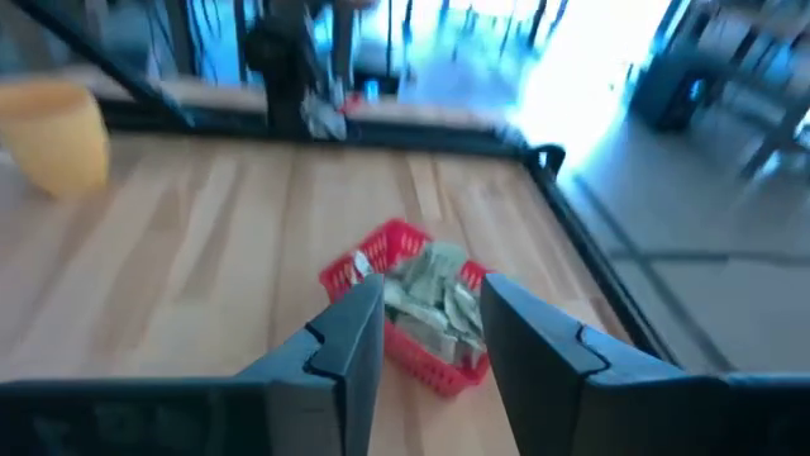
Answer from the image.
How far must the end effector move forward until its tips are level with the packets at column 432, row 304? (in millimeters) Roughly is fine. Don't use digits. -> One hundred ninety-nine millimetres.
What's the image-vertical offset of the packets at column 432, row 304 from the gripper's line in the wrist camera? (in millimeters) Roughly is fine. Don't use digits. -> Down by one hundred twenty-three millimetres.
